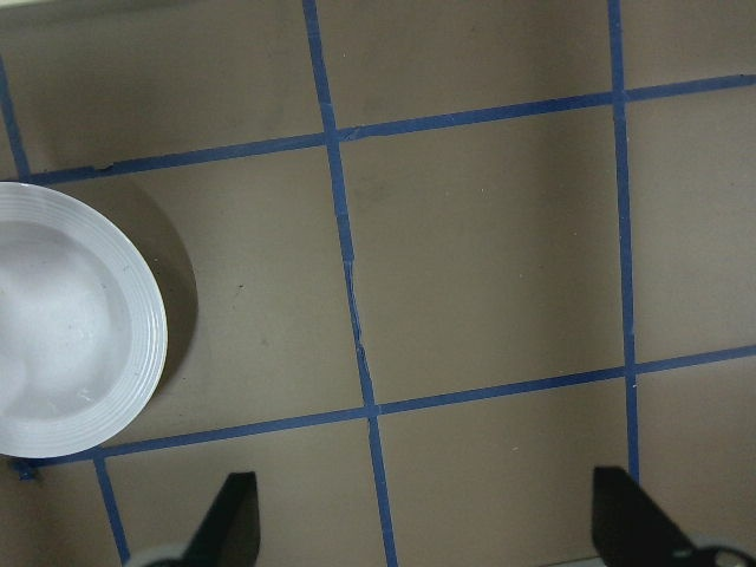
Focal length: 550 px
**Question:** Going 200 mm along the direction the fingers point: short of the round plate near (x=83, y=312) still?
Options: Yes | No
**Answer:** Yes

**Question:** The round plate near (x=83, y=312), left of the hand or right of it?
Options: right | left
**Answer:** left

